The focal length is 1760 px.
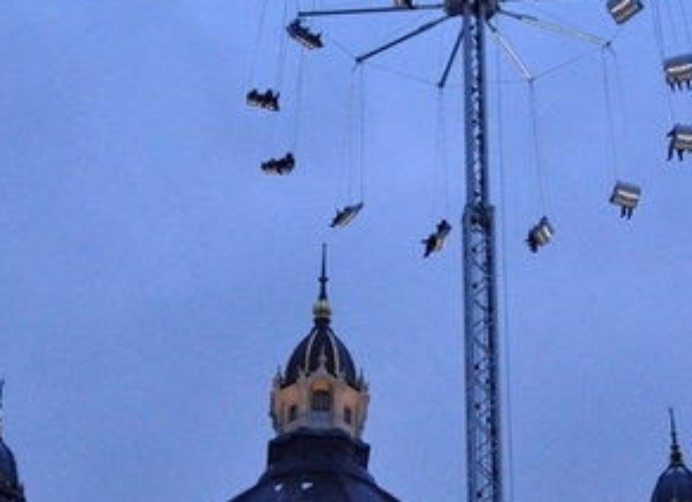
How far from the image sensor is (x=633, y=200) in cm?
5083

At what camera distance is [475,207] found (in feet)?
161

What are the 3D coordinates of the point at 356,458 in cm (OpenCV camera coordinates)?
(45, 877, 7454)

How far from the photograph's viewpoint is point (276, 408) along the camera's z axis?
256 feet

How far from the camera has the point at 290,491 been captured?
224ft

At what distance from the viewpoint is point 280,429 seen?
7709 cm

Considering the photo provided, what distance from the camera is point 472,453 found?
45.9 meters

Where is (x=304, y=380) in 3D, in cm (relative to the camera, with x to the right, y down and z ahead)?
(-181, 566, 7733)

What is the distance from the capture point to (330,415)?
2998 inches

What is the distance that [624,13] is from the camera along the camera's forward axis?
165 ft

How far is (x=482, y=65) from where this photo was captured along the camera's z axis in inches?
1992
